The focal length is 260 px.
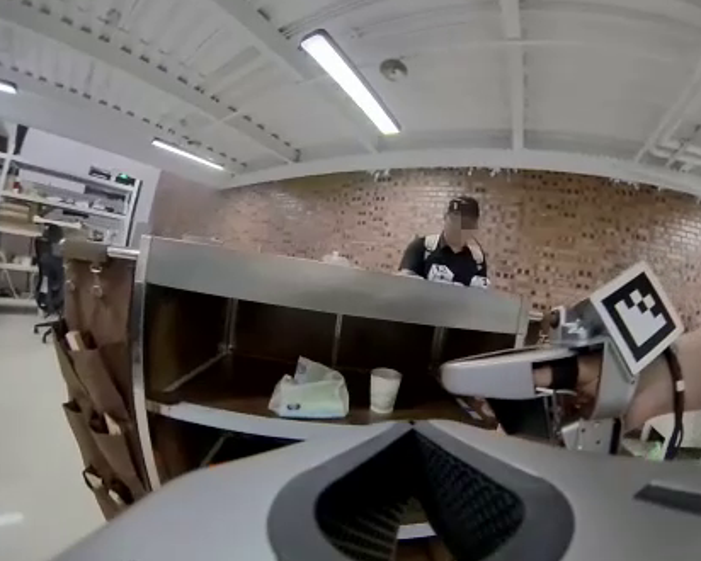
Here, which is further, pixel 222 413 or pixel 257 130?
pixel 257 130

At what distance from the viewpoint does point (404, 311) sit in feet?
1.36

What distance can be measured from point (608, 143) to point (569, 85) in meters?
0.85

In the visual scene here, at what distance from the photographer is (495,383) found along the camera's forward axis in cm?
15.3

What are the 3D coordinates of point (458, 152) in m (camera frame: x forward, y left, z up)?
(2.357, -1.067, 1.351)

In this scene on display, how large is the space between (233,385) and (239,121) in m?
3.36

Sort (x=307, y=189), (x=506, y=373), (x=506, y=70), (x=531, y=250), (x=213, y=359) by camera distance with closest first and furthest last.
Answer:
1. (x=506, y=373)
2. (x=213, y=359)
3. (x=506, y=70)
4. (x=531, y=250)
5. (x=307, y=189)

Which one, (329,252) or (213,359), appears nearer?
(213,359)

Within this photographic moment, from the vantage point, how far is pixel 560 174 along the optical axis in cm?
179.5

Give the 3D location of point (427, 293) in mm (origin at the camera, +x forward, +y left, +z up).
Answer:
(414, -129, -21)

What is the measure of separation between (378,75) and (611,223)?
237.8 centimetres

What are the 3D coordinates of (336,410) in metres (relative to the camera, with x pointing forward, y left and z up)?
(0.479, 0.035, -0.258)

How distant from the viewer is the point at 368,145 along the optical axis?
9.124 feet

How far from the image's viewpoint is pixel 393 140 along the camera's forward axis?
282.2 centimetres

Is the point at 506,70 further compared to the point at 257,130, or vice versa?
the point at 257,130

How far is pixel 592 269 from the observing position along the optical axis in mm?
1587

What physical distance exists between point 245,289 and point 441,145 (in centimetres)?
284.0

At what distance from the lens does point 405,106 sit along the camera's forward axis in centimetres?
218.1

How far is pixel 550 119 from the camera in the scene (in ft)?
5.41

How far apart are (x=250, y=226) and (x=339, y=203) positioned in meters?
1.60

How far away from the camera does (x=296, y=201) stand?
3.41 m

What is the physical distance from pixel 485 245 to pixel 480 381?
2315mm

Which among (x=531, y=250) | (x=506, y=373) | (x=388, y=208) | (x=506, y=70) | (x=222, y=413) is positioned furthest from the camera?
(x=388, y=208)
